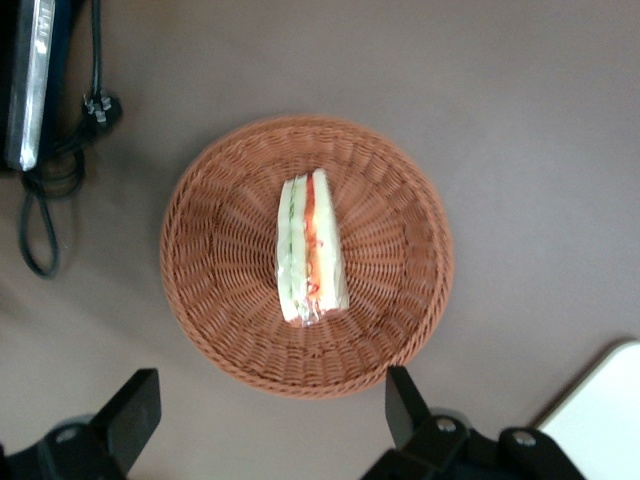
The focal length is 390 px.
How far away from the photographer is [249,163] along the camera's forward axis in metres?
0.398

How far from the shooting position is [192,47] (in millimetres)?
403

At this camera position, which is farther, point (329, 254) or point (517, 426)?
point (517, 426)

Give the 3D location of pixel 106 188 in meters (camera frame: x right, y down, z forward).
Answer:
(-0.247, -0.065, 0.441)

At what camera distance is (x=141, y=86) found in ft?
1.359

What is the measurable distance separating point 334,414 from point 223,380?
0.146 m

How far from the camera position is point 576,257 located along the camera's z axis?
424mm

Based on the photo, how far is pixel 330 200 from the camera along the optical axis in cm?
37.8

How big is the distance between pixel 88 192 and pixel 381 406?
0.431 meters

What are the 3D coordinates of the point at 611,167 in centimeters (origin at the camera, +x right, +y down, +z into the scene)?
(30.1, -8.1, 40.2)

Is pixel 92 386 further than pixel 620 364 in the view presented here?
Yes

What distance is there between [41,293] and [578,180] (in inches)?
24.95

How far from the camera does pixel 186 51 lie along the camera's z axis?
40.4 centimetres

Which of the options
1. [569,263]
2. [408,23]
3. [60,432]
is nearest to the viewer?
[60,432]

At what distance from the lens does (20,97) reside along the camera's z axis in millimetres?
337

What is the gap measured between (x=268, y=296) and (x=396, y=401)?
0.324m

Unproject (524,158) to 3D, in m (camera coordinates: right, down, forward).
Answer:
(0.212, -0.091, 0.405)

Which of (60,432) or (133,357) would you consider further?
(133,357)

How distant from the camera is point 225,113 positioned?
415mm

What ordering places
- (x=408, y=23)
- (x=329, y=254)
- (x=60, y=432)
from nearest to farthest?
(x=60, y=432), (x=329, y=254), (x=408, y=23)

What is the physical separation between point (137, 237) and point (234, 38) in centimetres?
24.6

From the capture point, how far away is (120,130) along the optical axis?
42.6 centimetres

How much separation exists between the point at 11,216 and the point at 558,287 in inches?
25.12
